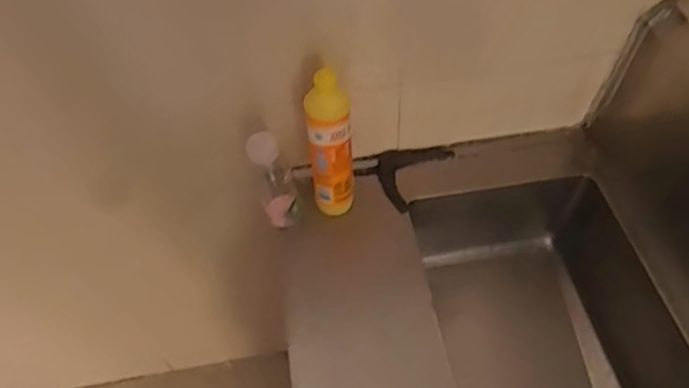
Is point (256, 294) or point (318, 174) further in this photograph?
point (256, 294)

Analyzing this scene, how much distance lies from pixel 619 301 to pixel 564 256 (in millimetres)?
111

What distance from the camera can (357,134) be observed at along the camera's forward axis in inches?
31.17

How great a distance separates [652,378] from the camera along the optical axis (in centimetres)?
83.8

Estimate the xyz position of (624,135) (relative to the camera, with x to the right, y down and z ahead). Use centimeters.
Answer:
(40.5, -8.5, 76.7)

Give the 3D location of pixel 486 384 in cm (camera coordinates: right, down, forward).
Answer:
(25.9, 34.8, 96.6)

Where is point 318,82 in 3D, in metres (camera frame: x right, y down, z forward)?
(-0.031, -0.129, 0.616)

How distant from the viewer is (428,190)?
2.793 feet

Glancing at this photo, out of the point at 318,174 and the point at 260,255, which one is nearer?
the point at 318,174

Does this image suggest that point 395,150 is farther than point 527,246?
No

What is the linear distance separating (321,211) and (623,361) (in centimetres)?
56.3

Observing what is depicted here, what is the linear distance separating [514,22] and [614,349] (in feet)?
1.888

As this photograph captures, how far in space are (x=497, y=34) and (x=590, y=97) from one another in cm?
23.2

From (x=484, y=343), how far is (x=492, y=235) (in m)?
0.210

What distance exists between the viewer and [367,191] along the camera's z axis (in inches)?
31.09

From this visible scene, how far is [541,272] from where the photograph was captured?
94.9 cm

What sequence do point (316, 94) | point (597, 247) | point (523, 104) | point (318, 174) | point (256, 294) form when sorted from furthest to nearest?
point (256, 294) → point (597, 247) → point (523, 104) → point (318, 174) → point (316, 94)

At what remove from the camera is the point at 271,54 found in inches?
28.76

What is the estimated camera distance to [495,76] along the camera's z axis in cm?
72.9

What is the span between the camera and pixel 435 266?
96.1 centimetres

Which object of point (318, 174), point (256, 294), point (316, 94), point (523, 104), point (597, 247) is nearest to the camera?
point (316, 94)

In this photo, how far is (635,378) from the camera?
85.3cm

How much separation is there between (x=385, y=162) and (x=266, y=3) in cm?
29.9
